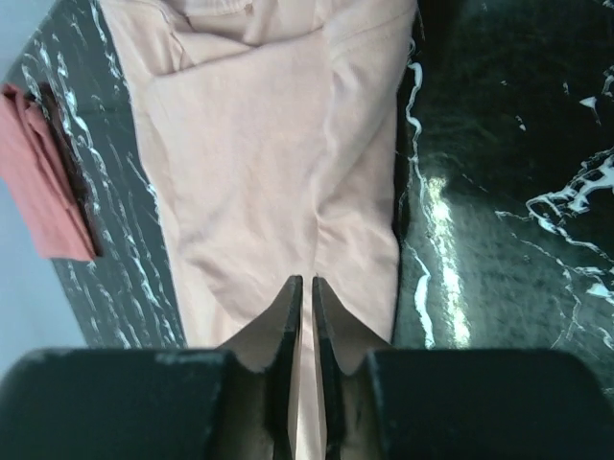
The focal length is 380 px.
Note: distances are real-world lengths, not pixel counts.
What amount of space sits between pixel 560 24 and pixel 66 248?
0.626m

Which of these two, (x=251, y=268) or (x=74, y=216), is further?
(x=74, y=216)

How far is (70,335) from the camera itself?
76.2 cm

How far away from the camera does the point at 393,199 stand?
0.195m

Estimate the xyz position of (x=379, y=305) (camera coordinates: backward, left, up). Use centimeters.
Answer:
(-21.9, -4.0, -4.1)

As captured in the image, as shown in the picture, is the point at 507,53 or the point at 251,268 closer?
the point at 507,53

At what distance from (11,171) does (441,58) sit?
0.671m

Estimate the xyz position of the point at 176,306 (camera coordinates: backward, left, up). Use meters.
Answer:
(-0.416, 0.150, -0.080)

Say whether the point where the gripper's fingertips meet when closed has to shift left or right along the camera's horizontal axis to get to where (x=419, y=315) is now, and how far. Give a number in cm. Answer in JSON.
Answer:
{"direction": "right", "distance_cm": 6.3}

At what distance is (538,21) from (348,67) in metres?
0.070

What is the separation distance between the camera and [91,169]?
43.9 cm

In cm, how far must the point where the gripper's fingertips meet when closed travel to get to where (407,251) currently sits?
7.7

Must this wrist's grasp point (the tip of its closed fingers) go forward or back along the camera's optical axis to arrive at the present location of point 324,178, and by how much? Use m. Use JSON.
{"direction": "forward", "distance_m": 0.032}

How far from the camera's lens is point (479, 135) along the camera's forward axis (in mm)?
161

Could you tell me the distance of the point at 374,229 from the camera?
0.200m

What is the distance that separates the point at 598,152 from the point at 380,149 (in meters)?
0.084

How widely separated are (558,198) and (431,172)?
5.4 cm

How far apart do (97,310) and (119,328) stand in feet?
0.253

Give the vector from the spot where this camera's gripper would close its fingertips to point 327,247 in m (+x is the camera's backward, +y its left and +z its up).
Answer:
(-0.075, -0.012, 0.011)

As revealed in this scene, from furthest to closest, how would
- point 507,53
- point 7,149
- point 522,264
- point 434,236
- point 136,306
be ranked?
point 7,149, point 136,306, point 434,236, point 522,264, point 507,53

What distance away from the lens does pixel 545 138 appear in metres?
0.146

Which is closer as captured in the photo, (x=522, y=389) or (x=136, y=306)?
(x=522, y=389)

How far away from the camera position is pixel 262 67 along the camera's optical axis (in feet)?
0.687

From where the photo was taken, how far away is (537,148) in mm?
148

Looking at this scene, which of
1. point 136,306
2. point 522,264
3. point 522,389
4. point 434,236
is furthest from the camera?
point 136,306

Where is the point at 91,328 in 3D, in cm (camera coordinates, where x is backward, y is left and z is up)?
(-68.7, 40.5, -17.4)

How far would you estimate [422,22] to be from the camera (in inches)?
6.29
